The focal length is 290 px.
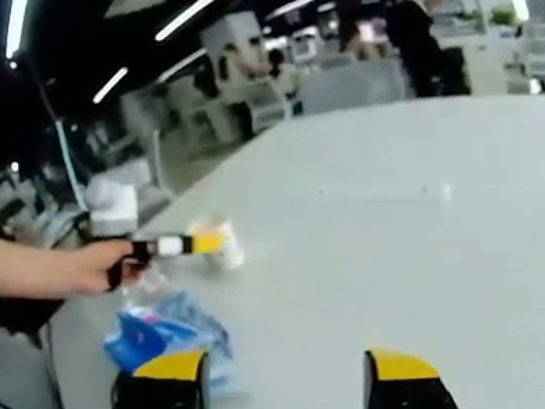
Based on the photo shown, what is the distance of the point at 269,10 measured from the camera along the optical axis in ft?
11.62

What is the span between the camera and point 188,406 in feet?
0.20

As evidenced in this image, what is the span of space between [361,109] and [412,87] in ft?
6.59

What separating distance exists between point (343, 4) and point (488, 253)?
345.0cm

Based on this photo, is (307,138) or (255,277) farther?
(307,138)

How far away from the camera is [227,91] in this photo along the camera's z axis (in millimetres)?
3455

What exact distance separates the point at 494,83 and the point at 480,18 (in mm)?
2603

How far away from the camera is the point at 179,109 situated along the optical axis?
440.0 centimetres

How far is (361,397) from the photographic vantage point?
208 mm

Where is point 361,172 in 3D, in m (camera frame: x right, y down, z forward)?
(0.179, -0.067, 0.568)

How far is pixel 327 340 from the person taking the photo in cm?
27.8

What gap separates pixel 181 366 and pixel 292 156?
2.411 ft

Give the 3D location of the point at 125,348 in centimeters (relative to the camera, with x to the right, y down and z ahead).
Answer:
(-18.9, 18.1, 30.5)

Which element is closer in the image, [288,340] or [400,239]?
[288,340]

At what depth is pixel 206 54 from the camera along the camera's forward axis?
391.6 centimetres

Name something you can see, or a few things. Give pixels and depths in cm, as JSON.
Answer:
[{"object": "crumpled blue plastic bag", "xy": [166, 329], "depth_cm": 30.7}]

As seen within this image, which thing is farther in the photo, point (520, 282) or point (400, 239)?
point (400, 239)

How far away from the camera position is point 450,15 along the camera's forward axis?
11.295 ft
